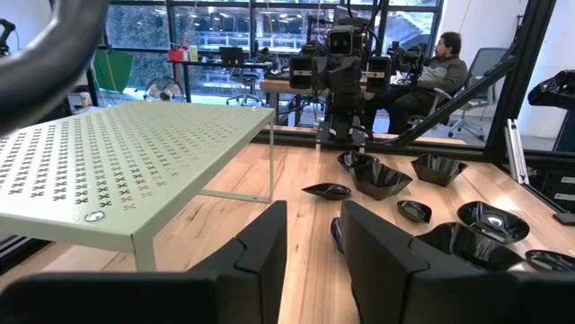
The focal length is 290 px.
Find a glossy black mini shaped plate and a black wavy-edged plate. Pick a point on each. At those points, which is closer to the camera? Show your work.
Glossy black mini shaped plate: pixel (490, 220), depth ≈ 41.4 cm
Black wavy-edged plate: pixel (332, 192), depth ≈ 49.2 cm
Compare the depths: 41.4 < 49.2
Closer: glossy black mini shaped plate
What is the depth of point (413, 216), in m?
0.438
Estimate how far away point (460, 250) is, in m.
0.362
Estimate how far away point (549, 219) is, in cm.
46.1
